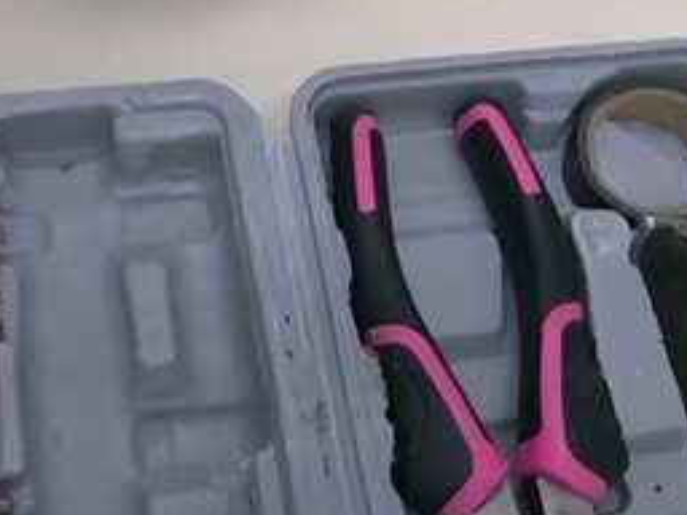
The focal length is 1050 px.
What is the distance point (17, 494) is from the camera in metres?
0.218

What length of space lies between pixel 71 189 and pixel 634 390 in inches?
5.45

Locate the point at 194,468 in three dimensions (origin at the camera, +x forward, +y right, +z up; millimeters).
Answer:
(225, -32, -45)

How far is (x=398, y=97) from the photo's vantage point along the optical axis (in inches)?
10.45

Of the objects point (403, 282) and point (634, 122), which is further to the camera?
point (634, 122)

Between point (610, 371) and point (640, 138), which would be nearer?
point (610, 371)

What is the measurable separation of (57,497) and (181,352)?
0.133ft

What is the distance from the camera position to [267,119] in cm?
27.2

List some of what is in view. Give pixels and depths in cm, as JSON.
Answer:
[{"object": "tape roll", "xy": [653, 143], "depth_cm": 27.8}]

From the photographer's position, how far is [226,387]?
232 mm

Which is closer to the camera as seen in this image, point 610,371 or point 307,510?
point 307,510

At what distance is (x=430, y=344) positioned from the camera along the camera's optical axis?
238 millimetres

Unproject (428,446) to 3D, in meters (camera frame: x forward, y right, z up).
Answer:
(0.229, 0.017, -0.040)

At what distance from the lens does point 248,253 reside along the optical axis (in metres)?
0.240

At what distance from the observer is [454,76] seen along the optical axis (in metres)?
0.267

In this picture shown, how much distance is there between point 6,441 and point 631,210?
0.156 metres

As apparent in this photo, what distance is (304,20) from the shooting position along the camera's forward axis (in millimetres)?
287

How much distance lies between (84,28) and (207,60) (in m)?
0.035
